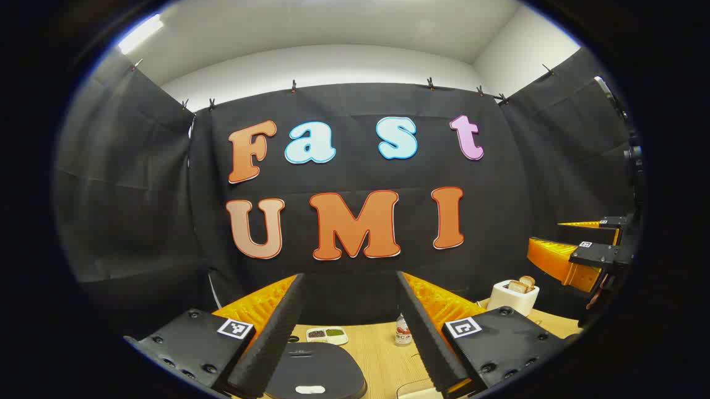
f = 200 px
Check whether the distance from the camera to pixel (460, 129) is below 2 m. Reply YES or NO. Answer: YES
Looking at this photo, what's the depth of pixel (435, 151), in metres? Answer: about 0.80 m
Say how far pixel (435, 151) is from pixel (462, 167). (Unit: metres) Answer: about 0.15 m
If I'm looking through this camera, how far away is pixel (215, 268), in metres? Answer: about 0.79 m
